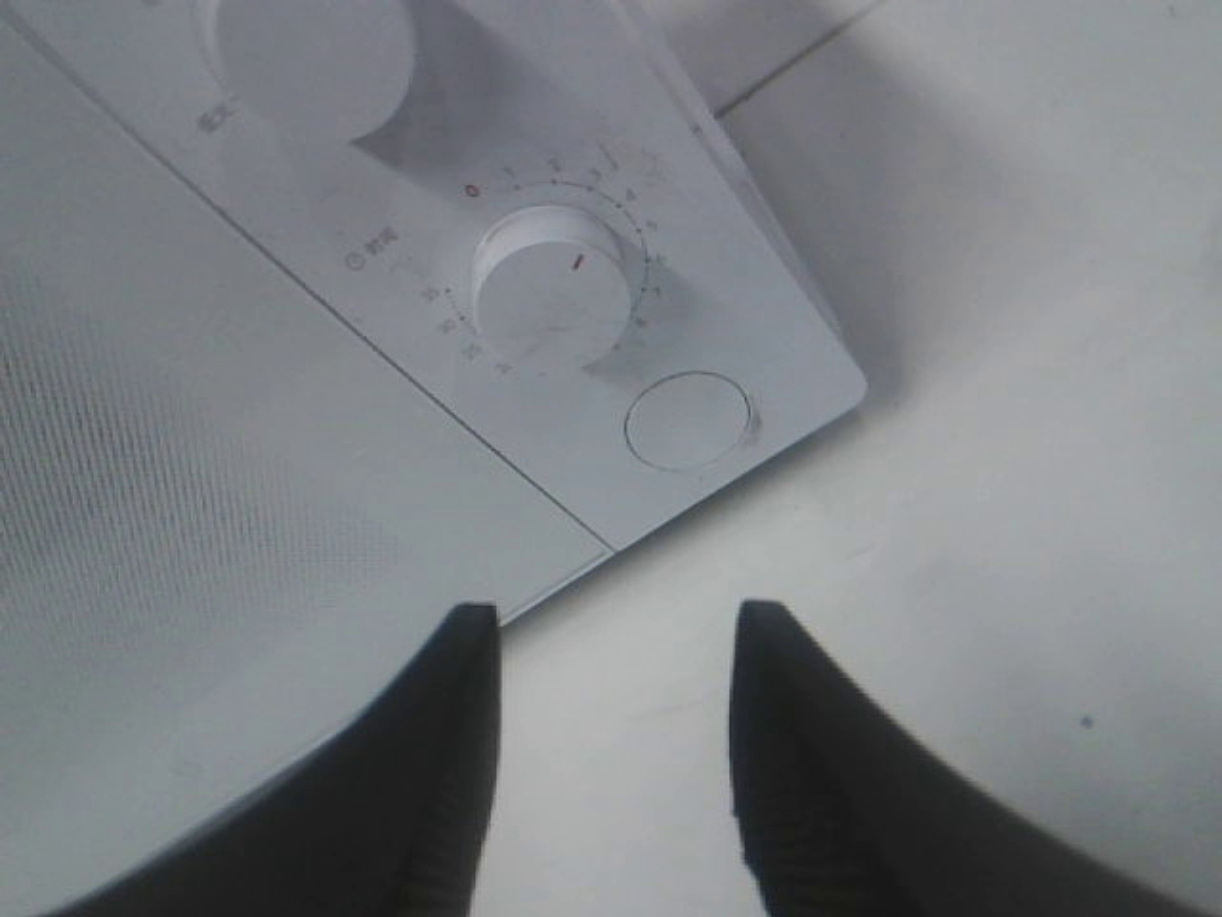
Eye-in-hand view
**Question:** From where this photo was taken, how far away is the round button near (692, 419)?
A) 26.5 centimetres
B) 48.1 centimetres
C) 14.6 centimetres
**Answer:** A

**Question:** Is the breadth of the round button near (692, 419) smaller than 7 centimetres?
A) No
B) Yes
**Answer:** B

